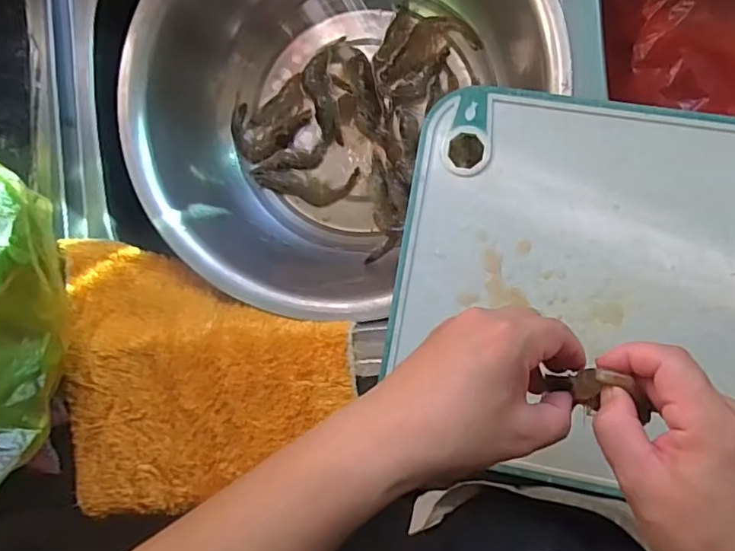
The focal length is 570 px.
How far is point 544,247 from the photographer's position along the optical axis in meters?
0.40

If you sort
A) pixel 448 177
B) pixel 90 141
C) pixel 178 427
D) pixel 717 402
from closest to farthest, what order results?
pixel 717 402 → pixel 448 177 → pixel 178 427 → pixel 90 141

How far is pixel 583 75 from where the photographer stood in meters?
0.41

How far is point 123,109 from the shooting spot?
0.51 meters

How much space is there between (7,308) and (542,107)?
1.276ft

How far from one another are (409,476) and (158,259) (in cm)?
33.2

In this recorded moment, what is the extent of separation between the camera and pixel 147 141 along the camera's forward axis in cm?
51.5

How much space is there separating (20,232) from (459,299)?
0.970 ft

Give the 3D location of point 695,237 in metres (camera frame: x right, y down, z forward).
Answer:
(0.232, -0.027, 0.374)

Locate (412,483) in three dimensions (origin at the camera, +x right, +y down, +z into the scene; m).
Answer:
(0.023, 0.098, 0.273)

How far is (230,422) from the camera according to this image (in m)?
0.46

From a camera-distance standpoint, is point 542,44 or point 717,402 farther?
point 542,44

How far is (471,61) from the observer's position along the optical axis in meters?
0.52

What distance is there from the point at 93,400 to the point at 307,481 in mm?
288

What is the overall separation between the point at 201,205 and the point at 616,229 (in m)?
0.35

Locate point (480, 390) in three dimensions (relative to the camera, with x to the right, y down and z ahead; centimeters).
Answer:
(5.5, 5.4, 26.8)

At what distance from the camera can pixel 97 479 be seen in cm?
49.2

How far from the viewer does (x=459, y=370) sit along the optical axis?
0.27 meters

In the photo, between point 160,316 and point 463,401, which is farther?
point 160,316

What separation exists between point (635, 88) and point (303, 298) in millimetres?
323

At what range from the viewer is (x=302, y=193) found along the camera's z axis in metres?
0.56

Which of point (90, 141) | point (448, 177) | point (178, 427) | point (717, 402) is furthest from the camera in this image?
point (90, 141)

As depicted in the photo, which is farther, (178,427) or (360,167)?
(360,167)
